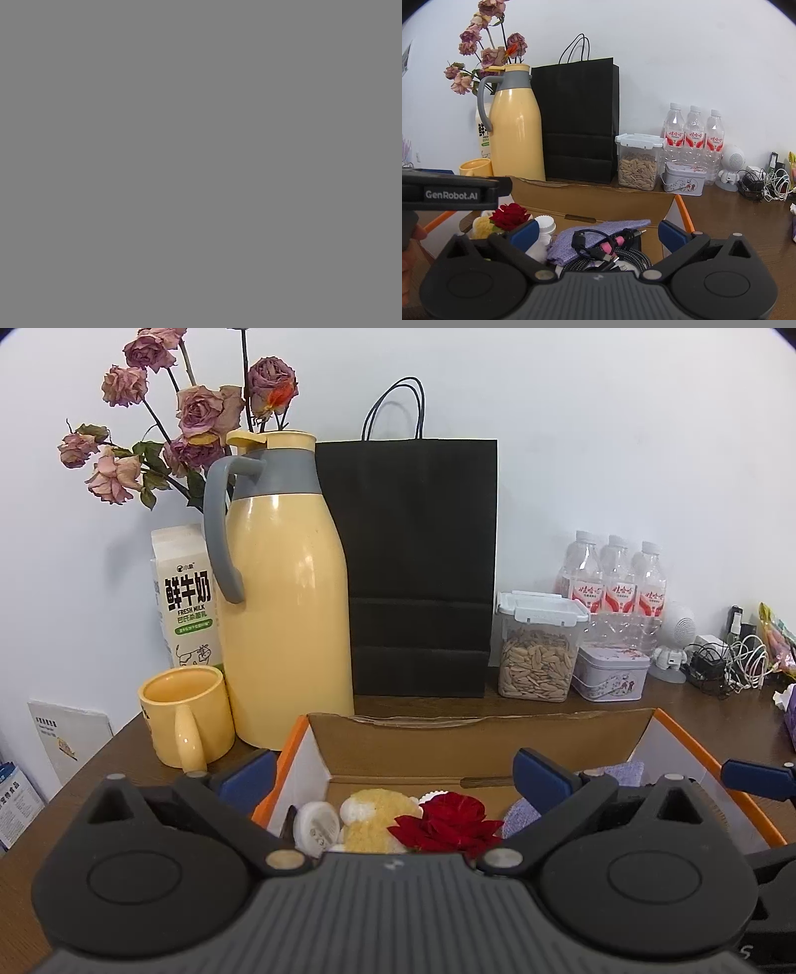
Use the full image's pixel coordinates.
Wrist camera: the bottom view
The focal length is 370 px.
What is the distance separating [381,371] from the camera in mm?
442

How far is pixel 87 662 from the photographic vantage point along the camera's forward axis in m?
0.65

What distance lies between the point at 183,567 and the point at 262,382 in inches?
9.36

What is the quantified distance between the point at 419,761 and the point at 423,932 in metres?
0.28

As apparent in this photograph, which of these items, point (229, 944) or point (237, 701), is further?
point (237, 701)

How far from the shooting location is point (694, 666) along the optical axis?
522 millimetres

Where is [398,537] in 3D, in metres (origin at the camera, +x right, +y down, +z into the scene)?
(0.003, -0.150, 0.436)

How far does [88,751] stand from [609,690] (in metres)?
1.20

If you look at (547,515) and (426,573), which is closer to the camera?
(426,573)

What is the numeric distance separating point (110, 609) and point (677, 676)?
1.11 m

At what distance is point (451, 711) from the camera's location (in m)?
0.46

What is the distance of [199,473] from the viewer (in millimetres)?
397

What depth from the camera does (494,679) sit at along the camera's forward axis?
1.737 feet

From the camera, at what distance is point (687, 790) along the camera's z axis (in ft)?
0.23

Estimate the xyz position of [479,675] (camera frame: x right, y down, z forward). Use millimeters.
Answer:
(110, 19, 480)

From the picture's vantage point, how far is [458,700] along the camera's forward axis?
1.596ft

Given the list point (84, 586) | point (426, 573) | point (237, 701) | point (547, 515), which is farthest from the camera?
point (84, 586)
